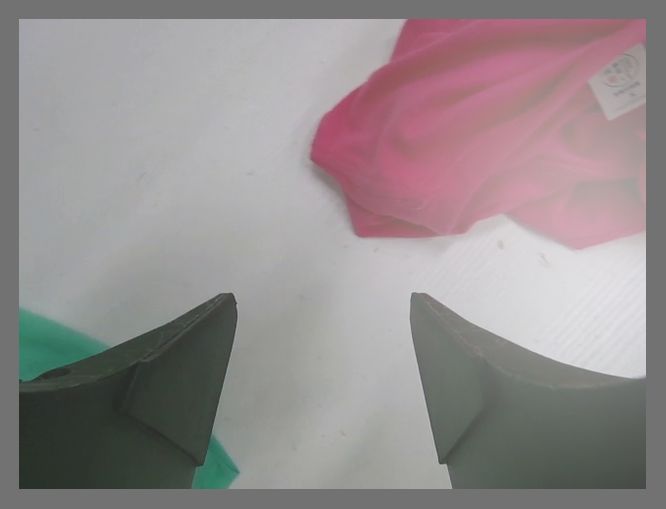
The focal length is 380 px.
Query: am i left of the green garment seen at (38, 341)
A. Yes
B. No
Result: B. No
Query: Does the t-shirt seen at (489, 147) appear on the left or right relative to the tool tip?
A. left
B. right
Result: B. right
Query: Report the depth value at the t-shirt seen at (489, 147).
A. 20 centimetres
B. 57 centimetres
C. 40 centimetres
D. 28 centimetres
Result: A. 20 centimetres
